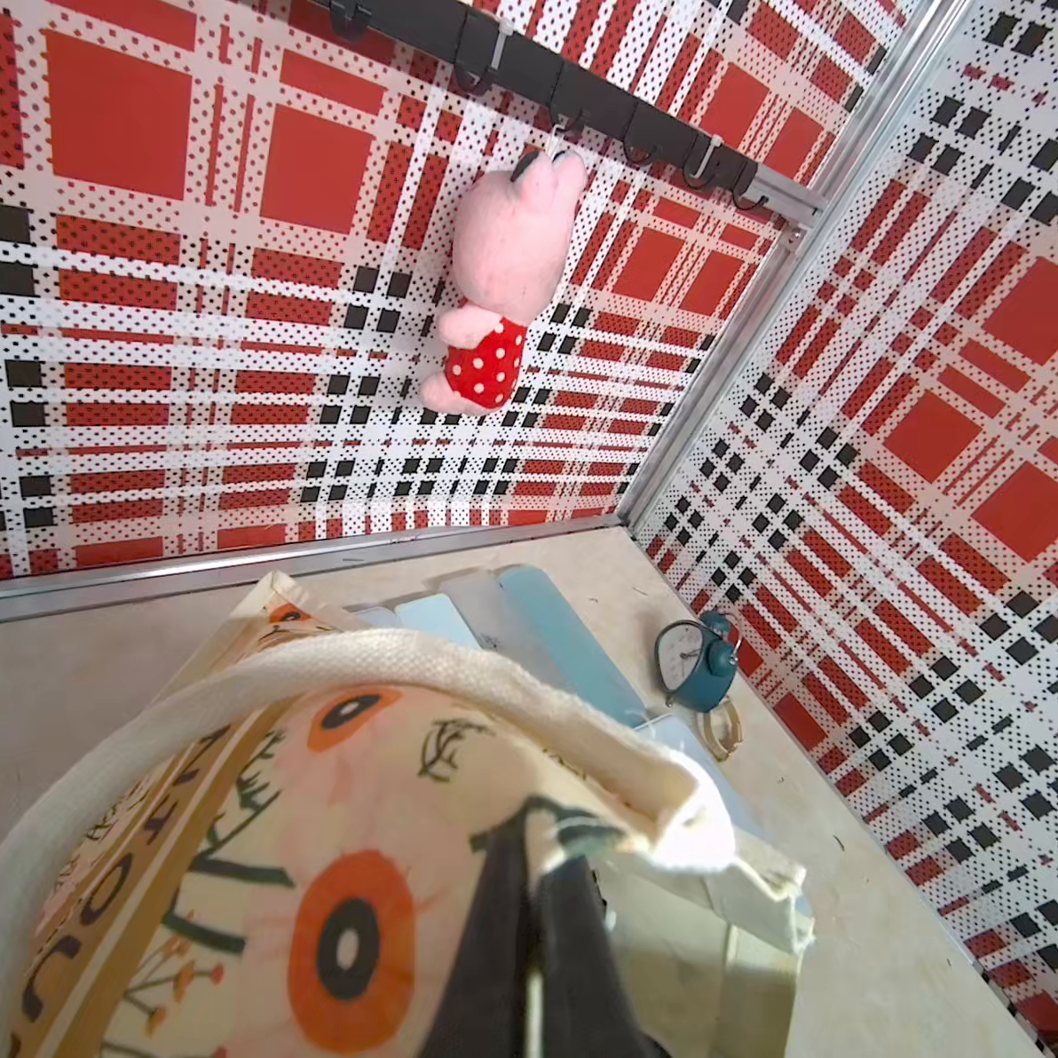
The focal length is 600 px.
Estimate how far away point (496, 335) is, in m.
0.481
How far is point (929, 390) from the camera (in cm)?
65.7
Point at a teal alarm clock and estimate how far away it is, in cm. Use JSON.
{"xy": [694, 645], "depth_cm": 67.1}
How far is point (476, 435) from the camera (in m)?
0.707
